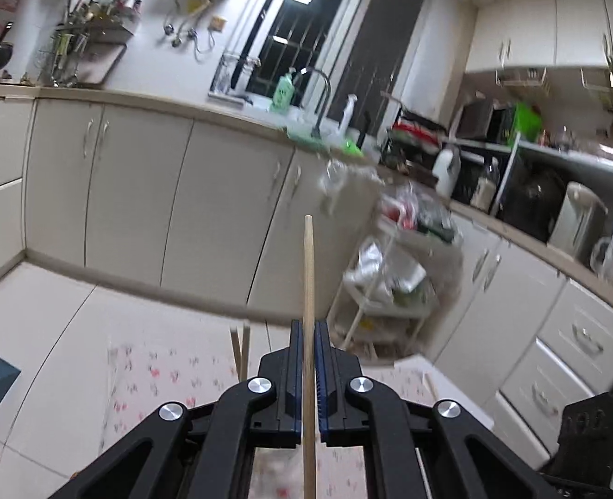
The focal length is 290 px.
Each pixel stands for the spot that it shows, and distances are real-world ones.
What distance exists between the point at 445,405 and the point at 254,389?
0.057 meters

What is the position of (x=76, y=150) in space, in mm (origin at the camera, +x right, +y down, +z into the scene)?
(-861, -381, 761)

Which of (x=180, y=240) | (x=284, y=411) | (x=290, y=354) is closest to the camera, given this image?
(x=284, y=411)

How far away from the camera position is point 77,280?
3.069ft

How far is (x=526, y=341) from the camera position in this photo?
68.2cm

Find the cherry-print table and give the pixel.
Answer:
(158,373)

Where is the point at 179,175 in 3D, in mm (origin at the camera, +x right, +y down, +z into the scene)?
(-445, -263, 910)

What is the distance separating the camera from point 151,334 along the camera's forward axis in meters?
0.892

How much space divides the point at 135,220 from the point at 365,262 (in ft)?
2.833

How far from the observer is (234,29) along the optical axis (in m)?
1.173

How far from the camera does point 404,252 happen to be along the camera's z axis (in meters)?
0.952

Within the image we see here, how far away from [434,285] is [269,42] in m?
1.535

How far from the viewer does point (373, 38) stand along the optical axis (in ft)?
4.600

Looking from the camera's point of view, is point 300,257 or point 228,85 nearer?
point 300,257

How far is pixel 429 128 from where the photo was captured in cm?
130.0

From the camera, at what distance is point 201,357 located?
371 millimetres

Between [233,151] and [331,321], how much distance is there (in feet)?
2.489

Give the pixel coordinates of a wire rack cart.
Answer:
(394, 280)

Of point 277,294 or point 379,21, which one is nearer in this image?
point 277,294

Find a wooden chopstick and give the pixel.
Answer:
(307, 280)
